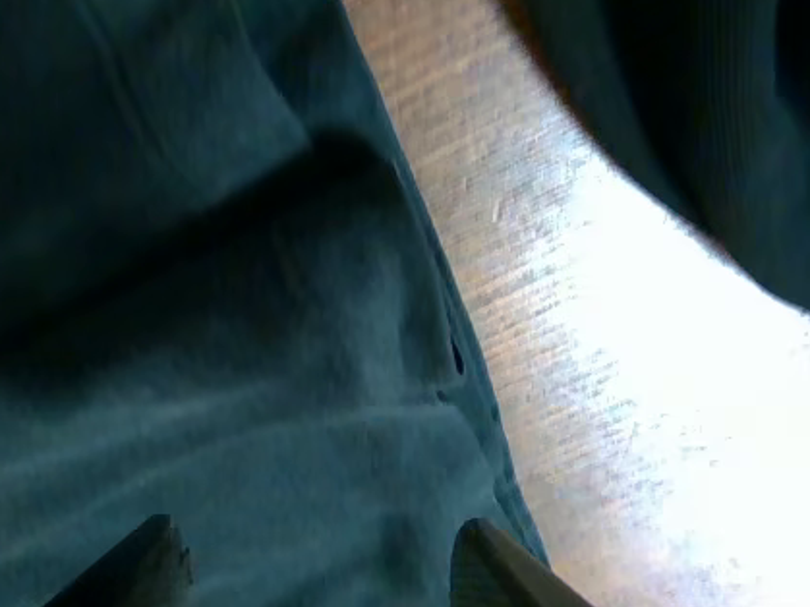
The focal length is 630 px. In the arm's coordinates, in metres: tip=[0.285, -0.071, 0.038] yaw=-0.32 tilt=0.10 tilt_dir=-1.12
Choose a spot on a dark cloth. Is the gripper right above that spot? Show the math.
Dark cloth: at (84, 317)
Going straight down, the gripper lands at: (305, 409)
Gap right in the picture ≈ -0.042 m
Gap up in the picture ≈ 0.019 m
Picture right, in the arm's axes = (cos(yaw), sin(yaw)) = (cos(-0.32), sin(-0.32)) = (0.949, -0.315)
Picture up, in the arm's axes = (-sin(yaw), cos(yaw)) = (0.315, 0.949)
Move = gap right × picture right + gap up × picture up = -0.042 × (0.949, -0.315) + 0.019 × (0.315, 0.949) = (-0.034, 0.031) m
Goal = tip + move = (0.285, -0.071) + (-0.034, 0.031) = (0.251, -0.040) m
Distance to move = √((-0.034)² + 0.031²) = 0.046 m
Lined up (within 0.02 m)? 0.046 ≥ 0.02, so no
